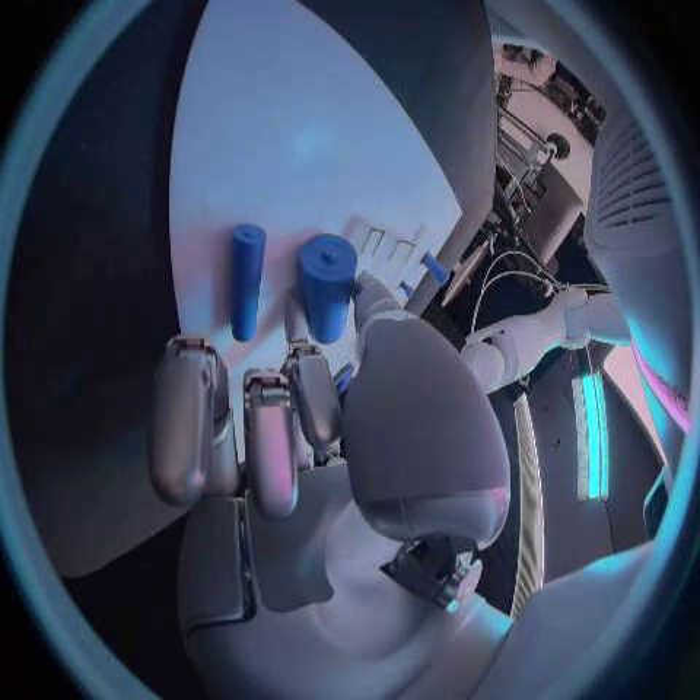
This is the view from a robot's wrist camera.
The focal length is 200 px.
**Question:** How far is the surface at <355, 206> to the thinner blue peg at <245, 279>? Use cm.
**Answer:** 8.2 cm

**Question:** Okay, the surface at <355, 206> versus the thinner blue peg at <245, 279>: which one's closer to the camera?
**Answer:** the thinner blue peg at <245, 279>

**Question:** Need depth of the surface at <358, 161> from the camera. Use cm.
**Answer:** 9.3 cm

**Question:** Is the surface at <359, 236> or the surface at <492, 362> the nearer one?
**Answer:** the surface at <359, 236>

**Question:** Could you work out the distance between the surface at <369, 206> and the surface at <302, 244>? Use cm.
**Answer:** 5.6 cm

